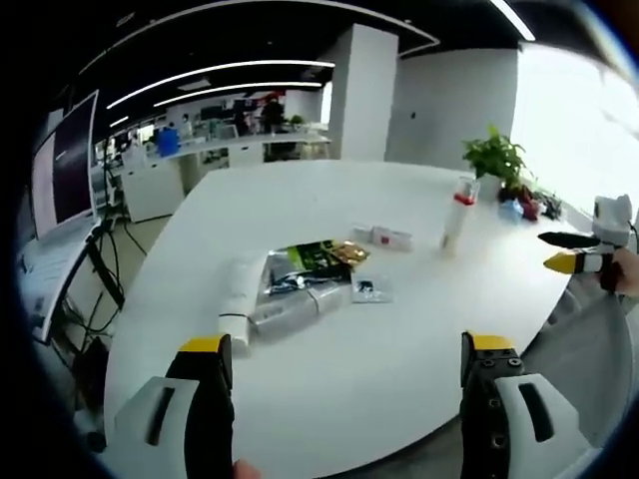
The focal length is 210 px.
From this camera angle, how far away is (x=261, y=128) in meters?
3.553

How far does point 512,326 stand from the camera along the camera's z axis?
24.4 centimetres

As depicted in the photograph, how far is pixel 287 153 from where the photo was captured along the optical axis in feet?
10.164

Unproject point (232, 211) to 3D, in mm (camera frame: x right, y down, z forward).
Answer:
(-291, -94, 510)

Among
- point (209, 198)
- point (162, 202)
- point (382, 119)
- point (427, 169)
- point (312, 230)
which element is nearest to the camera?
point (312, 230)

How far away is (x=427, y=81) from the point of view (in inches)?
88.40

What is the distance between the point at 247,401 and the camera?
0.512ft

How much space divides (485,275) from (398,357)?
276 millimetres

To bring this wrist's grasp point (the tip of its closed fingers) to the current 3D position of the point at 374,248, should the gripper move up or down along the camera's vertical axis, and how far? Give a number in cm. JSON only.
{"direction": "up", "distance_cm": 4.5}

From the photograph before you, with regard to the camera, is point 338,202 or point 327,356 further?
point 338,202

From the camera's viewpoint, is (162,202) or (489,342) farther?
(162,202)

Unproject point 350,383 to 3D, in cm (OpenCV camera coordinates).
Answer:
(1.1, 14.6, 19.0)

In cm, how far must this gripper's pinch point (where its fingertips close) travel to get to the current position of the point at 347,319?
14.9

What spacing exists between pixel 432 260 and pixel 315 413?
339mm

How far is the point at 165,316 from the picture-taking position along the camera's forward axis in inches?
8.54

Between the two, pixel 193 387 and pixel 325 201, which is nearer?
pixel 193 387

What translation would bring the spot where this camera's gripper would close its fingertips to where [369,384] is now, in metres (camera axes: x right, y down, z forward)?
(0.034, 0.098, 0.066)

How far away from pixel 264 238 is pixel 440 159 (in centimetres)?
287.2

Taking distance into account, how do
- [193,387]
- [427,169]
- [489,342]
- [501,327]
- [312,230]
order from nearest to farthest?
[489,342]
[193,387]
[501,327]
[312,230]
[427,169]

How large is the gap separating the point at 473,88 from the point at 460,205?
2.708 m

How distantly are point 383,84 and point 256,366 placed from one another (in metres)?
3.120

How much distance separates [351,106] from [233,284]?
2769 millimetres

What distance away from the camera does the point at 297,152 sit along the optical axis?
3.162 meters

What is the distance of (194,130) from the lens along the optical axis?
368.4 cm

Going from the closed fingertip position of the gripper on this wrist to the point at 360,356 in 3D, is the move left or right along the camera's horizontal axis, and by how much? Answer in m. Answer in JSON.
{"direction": "right", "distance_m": 0.026}

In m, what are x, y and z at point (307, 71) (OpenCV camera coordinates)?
(-0.881, -4.586, 4.085)

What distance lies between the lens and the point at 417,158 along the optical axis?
2.895 metres
